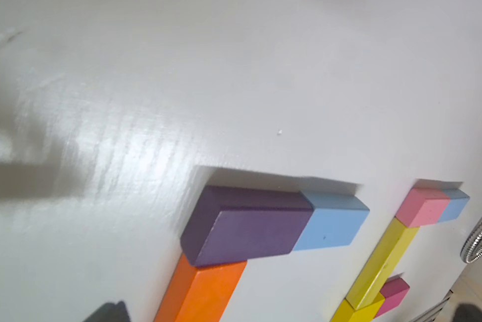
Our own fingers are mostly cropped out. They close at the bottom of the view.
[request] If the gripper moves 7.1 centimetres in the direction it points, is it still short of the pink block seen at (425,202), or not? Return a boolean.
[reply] True
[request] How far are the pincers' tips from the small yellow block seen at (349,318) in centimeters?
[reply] 24.0 centimetres.
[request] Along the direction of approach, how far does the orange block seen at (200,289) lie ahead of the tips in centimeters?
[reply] 4.1 centimetres.
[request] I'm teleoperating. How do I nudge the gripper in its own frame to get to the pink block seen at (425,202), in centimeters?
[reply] Right by 11.1 centimetres, then down by 8.4 centimetres, then forward by 15.8 centimetres.
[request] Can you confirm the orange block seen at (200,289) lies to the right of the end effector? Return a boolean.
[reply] False
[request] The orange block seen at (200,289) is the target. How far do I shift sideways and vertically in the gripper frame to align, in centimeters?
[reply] Left by 4.1 centimetres, then down by 3.8 centimetres.
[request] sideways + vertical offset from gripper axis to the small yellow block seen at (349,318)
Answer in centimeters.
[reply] Right by 5.3 centimetres, then down by 19.0 centimetres.
